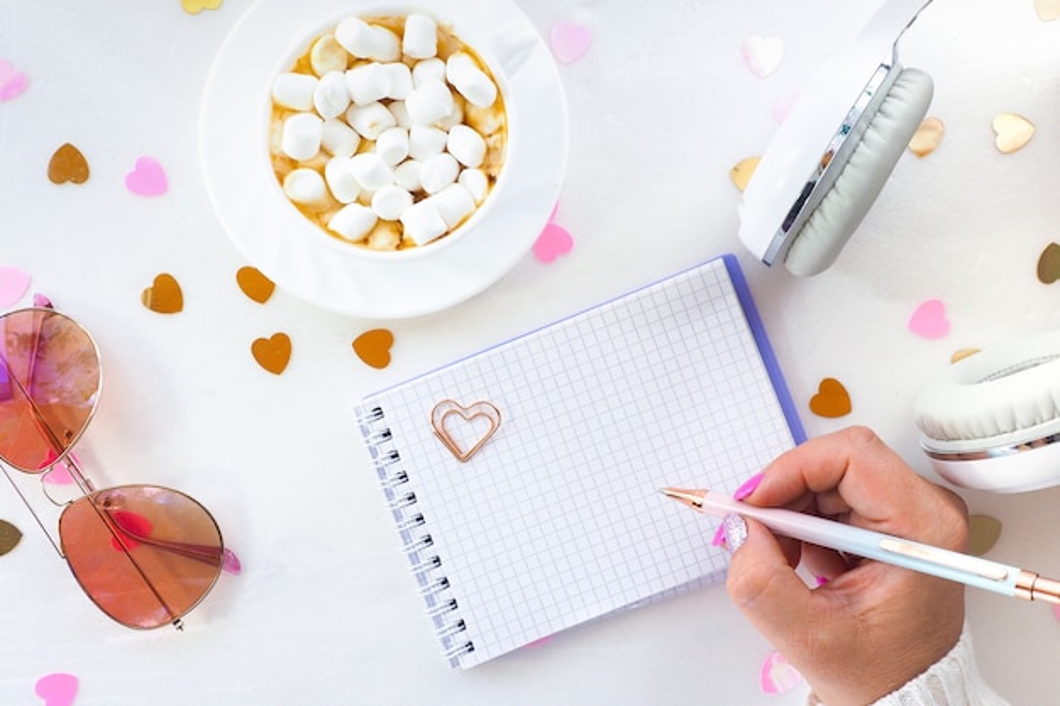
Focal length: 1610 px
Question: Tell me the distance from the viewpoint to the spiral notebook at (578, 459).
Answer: 59.1 cm.

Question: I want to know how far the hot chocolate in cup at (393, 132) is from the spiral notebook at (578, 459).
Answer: 13.6 cm.

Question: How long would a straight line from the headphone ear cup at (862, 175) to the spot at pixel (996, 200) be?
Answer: 8.7 cm.

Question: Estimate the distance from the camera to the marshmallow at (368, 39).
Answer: 55.4 cm.

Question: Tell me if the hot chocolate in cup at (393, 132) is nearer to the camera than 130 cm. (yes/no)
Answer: Yes.

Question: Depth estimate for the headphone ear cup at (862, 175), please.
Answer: 52.6 cm.

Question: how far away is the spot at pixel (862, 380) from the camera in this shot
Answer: 59.4 cm.

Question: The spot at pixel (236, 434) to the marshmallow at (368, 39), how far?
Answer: 15.4 cm.

